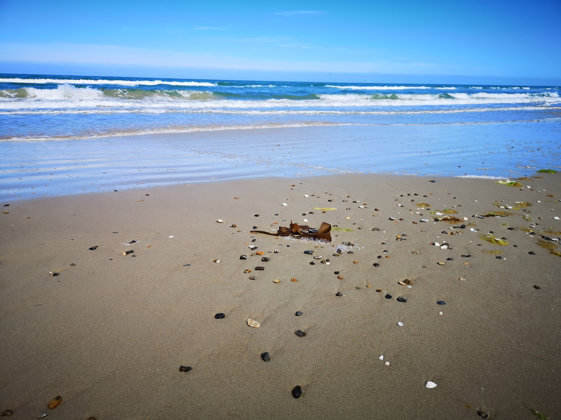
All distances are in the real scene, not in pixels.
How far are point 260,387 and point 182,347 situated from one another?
2.15ft

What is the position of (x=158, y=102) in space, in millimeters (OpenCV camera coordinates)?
(-8846, -7802, 24250)

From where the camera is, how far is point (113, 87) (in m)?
30.5

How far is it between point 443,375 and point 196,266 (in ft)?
7.77

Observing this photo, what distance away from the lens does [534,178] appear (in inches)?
279

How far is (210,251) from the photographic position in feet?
12.4

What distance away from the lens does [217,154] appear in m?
8.83

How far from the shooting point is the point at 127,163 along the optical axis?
7711mm

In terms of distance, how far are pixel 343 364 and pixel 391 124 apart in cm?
1515

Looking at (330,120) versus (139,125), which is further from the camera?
(330,120)

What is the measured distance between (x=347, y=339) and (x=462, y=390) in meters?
0.77

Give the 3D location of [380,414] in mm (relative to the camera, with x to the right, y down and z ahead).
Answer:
(582, 1195, 1950)

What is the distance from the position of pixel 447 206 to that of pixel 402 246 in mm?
1972

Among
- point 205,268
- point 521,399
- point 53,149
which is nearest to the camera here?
point 521,399

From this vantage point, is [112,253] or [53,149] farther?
[53,149]

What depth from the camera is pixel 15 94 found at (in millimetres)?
23312

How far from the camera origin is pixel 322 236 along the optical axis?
4.09 m

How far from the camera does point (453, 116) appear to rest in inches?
777

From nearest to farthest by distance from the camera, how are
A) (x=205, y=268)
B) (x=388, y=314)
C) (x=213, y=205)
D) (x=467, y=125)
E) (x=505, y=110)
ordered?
(x=388, y=314), (x=205, y=268), (x=213, y=205), (x=467, y=125), (x=505, y=110)

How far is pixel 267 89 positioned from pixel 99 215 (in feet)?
134

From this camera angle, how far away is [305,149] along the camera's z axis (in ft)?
32.2

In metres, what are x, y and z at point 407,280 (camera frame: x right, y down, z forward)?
(1.22, 0.68, 3.23)

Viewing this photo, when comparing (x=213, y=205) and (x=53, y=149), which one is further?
(x=53, y=149)
